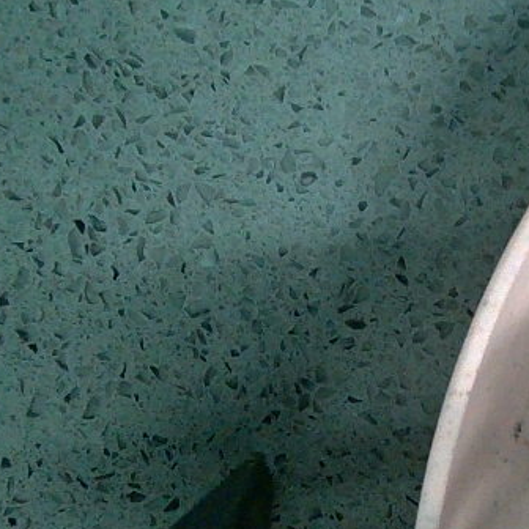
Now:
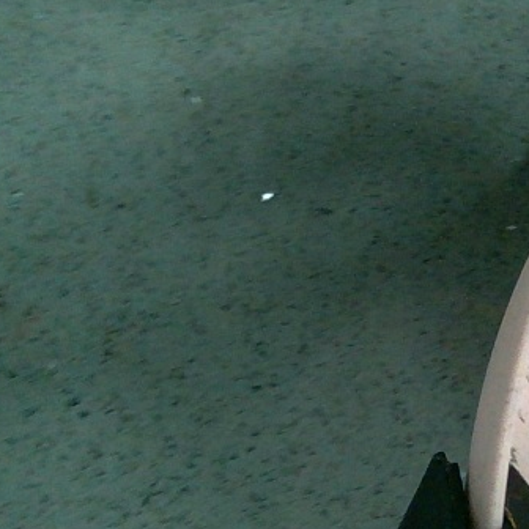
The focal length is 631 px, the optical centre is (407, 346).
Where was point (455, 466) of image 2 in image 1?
on the gripper
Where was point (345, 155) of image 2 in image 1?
out of view
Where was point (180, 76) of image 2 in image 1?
out of view
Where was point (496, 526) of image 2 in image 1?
on the gripper
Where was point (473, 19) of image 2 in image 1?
out of view
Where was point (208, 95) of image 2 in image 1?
out of view
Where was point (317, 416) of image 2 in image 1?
out of view
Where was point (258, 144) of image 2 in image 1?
out of view
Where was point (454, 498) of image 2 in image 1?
on the gripper
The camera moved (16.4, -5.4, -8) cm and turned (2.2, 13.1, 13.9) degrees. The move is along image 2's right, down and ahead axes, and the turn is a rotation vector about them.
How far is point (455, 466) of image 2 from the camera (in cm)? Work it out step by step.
Same point in image 1: it moves with the camera, so can't triangulate
Estimated depth: about 9.5 cm
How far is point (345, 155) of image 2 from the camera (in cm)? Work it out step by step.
Same point in image 1: out of view, so can't triangulate
Estimated depth: about 25.4 cm
